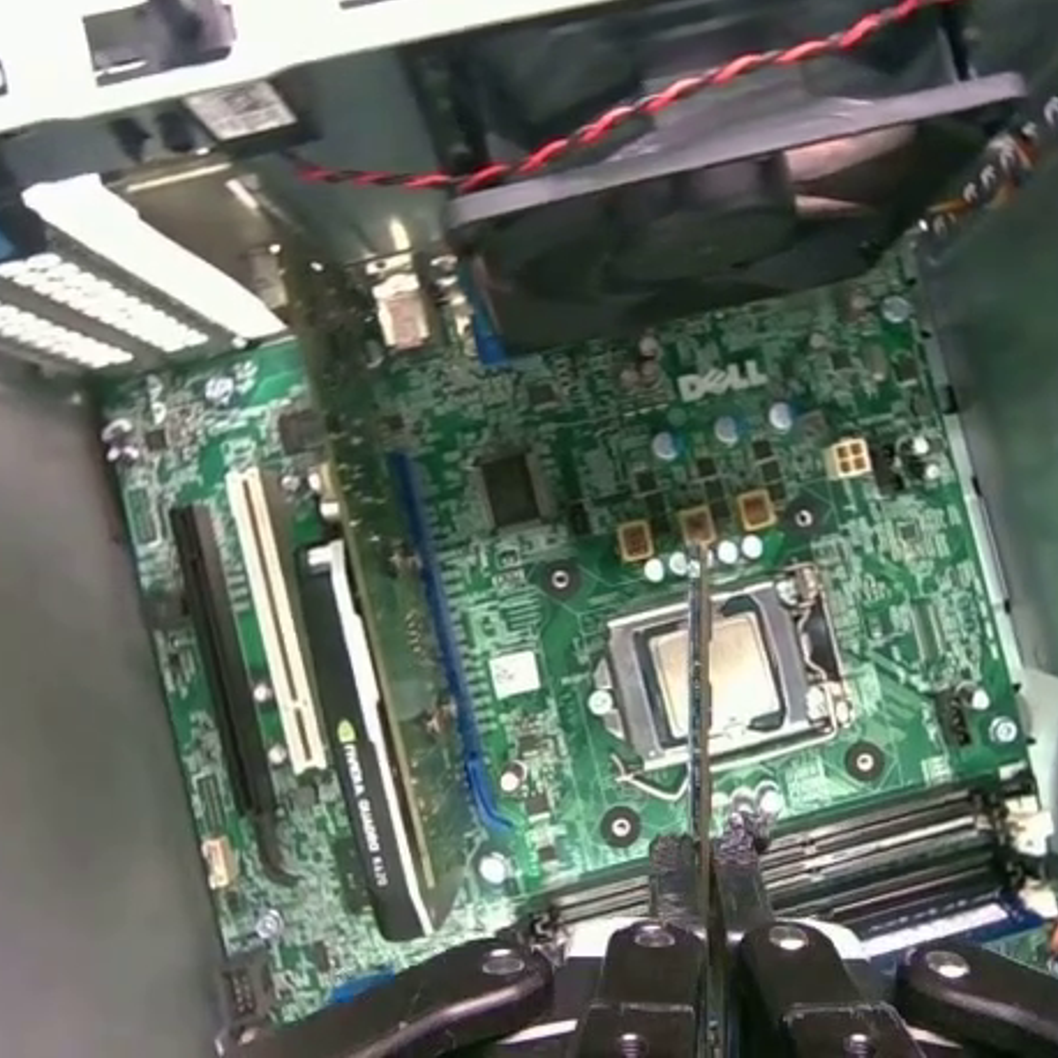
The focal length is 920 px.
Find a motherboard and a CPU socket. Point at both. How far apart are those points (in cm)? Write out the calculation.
Motherboard: at (421, 544), depth: about 26.1 cm
CPU socket: at (775, 677), depth: about 26.9 cm
Difference across the image: about 10.9 cm
Depth difference = 26.9 - 26.1 = 0.8 cm
Distance = sqrt(difference across the image^2 + depth difference^2) = sqrt(10.9^2 + 0.8^2) = 10.9 cm
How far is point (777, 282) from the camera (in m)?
0.22
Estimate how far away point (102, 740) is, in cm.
23.6
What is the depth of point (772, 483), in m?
0.28
